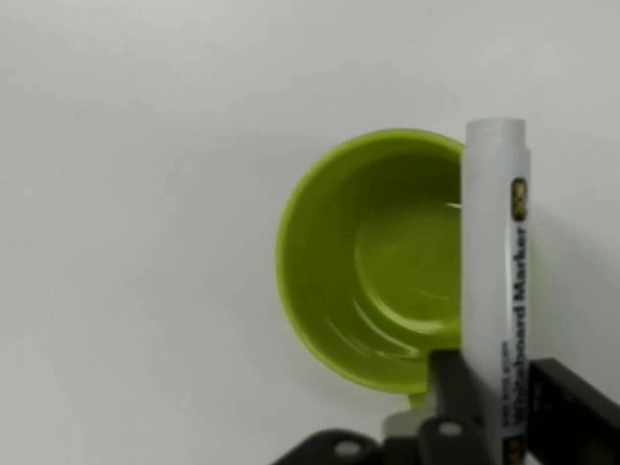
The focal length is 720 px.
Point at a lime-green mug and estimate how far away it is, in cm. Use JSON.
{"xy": [367, 267], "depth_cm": 31.6}
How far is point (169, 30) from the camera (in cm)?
34.1
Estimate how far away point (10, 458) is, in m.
0.397
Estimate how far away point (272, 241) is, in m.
0.342
